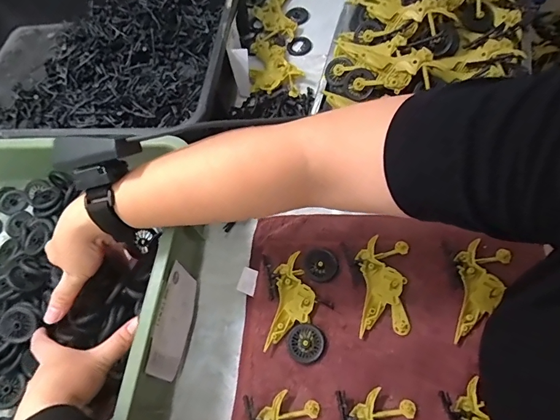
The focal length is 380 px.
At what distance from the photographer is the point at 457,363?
0.360m

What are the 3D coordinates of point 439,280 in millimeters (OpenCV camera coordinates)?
(167, 74, 399)

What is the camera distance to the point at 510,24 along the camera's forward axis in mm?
495

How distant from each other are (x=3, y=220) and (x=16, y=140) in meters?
0.129

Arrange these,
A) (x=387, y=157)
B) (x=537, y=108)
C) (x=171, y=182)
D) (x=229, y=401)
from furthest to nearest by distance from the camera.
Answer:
(x=229, y=401) > (x=171, y=182) > (x=387, y=157) > (x=537, y=108)

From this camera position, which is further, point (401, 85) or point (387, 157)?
point (401, 85)

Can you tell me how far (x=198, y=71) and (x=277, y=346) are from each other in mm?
430

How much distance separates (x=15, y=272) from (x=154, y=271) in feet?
0.665

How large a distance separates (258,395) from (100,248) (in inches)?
8.34

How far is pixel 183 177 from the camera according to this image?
297 mm

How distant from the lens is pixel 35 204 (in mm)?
503

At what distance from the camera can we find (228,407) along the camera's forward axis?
38.0 centimetres

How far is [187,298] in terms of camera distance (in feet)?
1.321

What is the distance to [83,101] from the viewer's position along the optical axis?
56.3 centimetres

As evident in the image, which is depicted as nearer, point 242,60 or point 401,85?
point 401,85

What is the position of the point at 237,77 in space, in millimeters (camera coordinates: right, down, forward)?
(-60, -188, 539)

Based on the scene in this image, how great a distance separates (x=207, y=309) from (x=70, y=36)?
0.496 m

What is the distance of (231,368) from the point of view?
0.398 metres

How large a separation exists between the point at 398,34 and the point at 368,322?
343mm

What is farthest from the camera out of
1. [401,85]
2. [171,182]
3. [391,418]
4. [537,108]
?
[401,85]

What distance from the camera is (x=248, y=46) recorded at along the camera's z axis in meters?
0.620

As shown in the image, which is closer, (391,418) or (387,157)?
(387,157)

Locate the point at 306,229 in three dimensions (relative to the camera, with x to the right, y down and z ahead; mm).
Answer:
(31, 23, 444)
